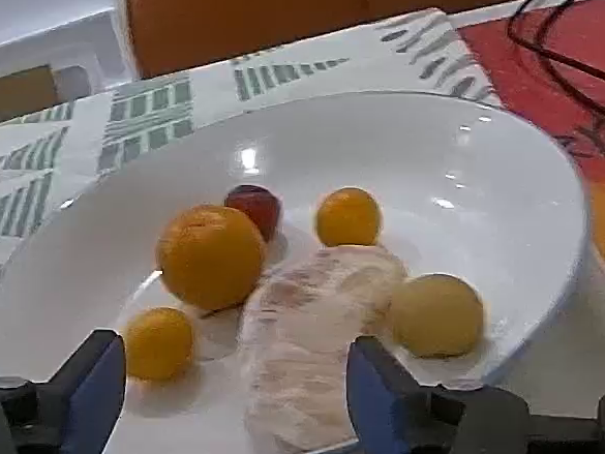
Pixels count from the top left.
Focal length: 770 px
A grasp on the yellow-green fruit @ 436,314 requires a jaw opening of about 2.9 cm.
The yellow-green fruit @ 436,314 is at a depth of 21.5 cm.
